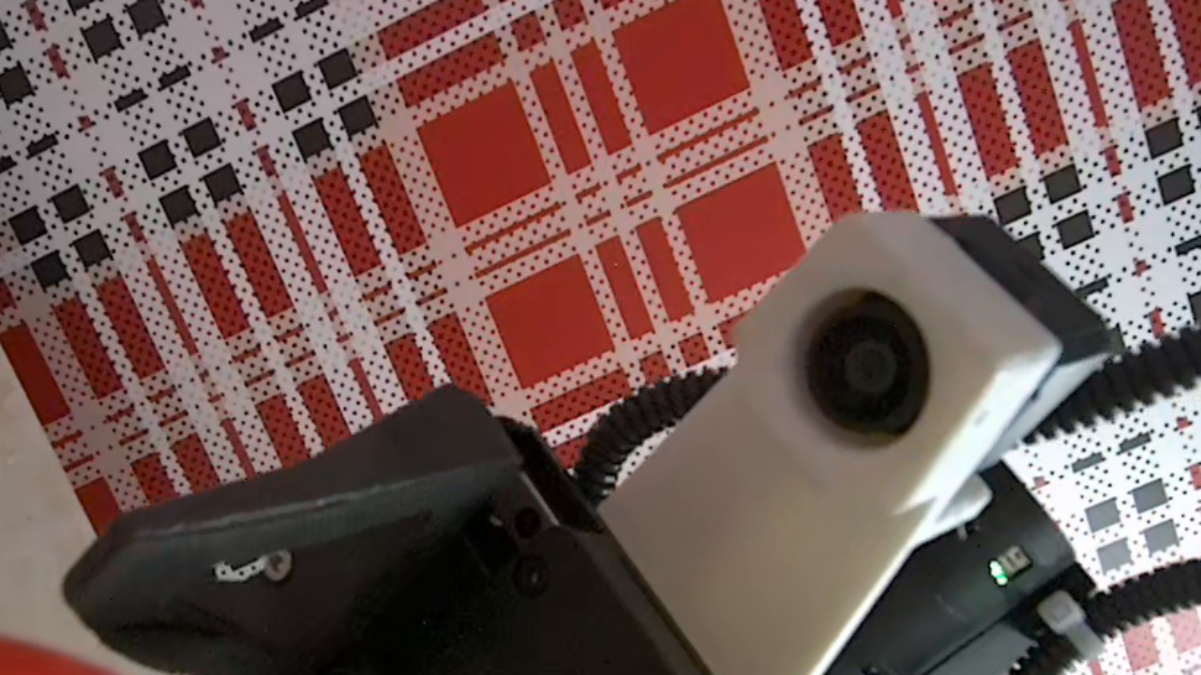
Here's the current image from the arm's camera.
To fit around the red segment seen at (675, 46), the fingers should spread 0.069m.
